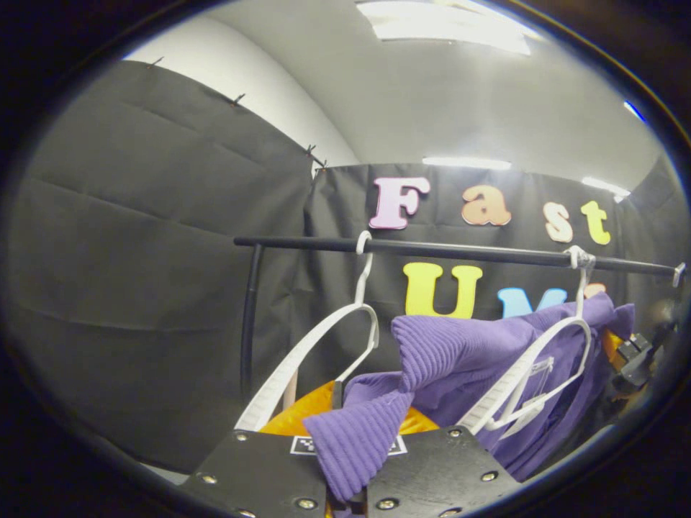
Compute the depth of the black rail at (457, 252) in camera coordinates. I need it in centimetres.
24.3 cm.
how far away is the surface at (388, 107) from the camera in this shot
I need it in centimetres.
220.1 cm.
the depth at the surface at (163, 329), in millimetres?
573 mm.
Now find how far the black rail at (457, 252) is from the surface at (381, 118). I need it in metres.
3.050 m.
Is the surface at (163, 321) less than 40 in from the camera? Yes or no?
Yes.
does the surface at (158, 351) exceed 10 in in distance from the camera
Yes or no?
Yes.
